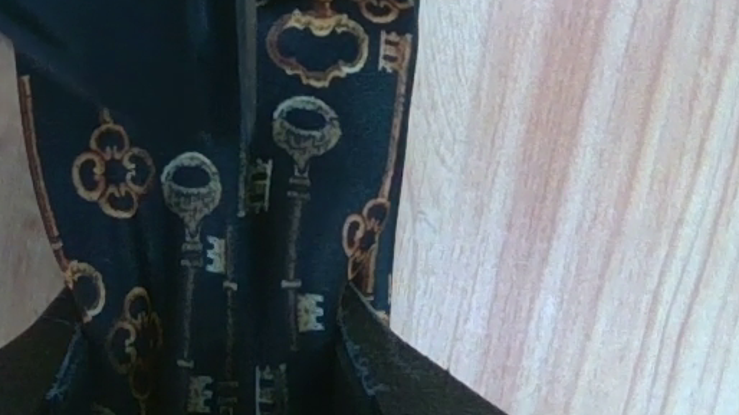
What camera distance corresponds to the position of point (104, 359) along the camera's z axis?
0.317 ft

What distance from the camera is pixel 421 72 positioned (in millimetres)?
155

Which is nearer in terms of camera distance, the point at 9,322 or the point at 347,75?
the point at 347,75

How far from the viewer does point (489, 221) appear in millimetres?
161

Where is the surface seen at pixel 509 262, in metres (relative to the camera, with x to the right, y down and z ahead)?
(0.023, 0.009, 0.163)

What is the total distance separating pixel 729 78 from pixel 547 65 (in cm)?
3.0

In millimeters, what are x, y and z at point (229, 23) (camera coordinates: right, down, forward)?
(-13, -17, 85)

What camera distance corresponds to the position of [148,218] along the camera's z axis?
105 millimetres

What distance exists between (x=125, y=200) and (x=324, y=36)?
1.19 inches

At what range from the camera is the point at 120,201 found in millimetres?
105

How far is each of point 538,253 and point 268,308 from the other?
66 millimetres

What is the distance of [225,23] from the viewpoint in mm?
85

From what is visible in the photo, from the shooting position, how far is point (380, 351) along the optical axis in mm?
106

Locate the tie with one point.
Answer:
(237, 198)

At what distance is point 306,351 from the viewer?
4.28 inches

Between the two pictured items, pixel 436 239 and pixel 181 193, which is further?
pixel 436 239
